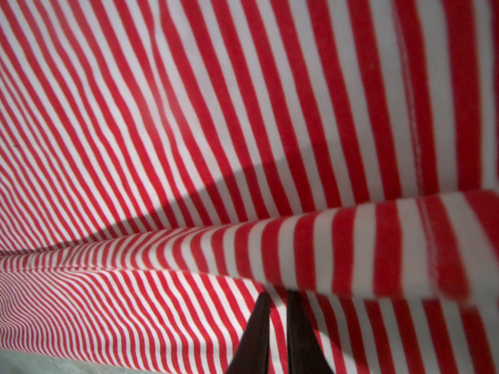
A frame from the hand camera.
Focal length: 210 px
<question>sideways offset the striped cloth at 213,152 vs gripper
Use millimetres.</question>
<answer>left: 25 millimetres</answer>
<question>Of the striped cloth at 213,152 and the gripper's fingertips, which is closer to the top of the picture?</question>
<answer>the striped cloth at 213,152</answer>
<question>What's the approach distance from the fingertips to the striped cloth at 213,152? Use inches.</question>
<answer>0.8 inches</answer>
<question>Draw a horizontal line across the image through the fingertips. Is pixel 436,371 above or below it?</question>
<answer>below</answer>
